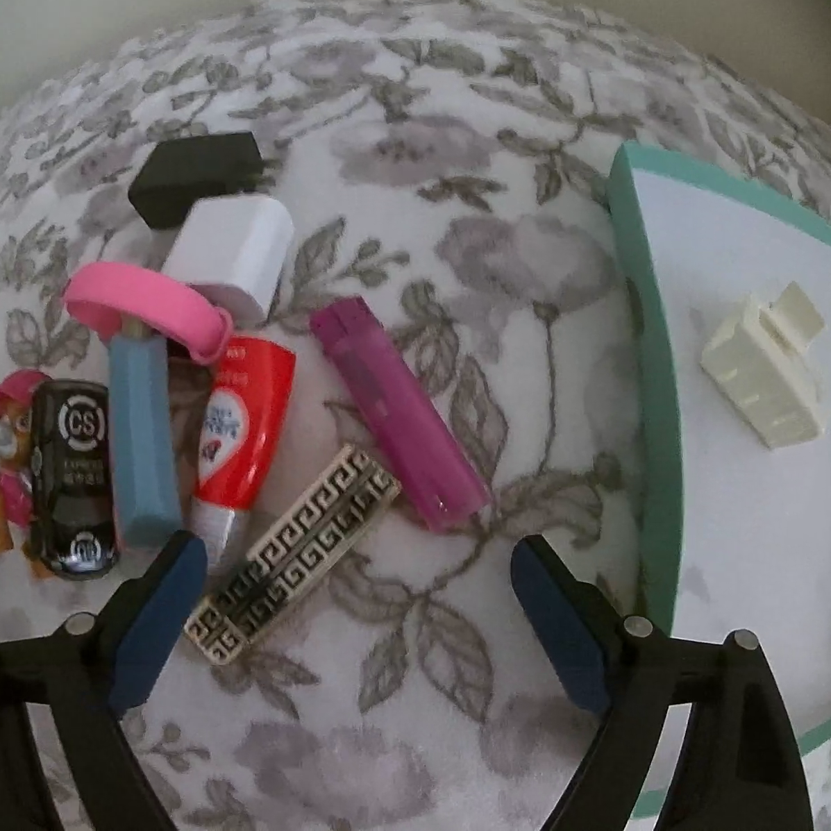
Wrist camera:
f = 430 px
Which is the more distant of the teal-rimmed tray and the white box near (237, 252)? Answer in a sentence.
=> I think the white box.
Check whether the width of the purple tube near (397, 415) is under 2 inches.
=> Yes.
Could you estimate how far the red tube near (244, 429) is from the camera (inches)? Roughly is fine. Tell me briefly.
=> 5 inches, roughly.
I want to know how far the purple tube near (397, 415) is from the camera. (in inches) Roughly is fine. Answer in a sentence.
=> The camera is 5 inches from the purple tube near (397, 415).
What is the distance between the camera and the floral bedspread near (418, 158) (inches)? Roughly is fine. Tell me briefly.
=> About 6 inches.
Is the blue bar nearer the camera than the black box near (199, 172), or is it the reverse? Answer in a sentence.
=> The blue bar is closer.
